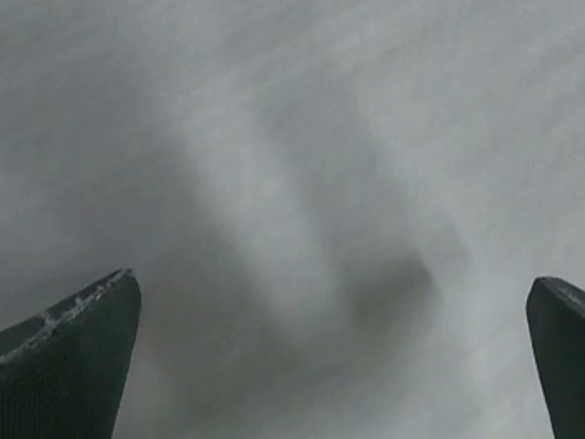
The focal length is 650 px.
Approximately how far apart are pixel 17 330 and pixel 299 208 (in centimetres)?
7.3

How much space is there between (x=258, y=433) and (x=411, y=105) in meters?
0.092

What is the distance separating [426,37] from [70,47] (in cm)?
8.9

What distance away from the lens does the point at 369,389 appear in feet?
0.552

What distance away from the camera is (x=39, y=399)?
10.5cm

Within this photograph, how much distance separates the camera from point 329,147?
0.544ft

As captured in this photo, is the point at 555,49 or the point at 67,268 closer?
the point at 67,268

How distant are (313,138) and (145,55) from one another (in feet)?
0.146

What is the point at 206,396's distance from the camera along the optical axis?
0.524 ft

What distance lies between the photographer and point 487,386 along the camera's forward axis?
0.175m

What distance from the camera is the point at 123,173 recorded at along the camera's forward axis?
15.6 cm

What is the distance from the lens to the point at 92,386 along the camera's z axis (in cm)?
12.6

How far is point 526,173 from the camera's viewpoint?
0.583 feet

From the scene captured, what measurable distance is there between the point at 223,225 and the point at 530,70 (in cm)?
9.6

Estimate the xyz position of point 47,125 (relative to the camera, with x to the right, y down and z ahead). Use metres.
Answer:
(-0.055, -0.021, 0.152)

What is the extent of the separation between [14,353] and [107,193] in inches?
2.36

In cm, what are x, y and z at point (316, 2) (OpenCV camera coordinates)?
(0.6, -5.5, 16.5)

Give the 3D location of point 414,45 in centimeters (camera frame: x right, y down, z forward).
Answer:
(3.3, -4.6, 17.1)

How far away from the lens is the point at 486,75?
0.175 metres
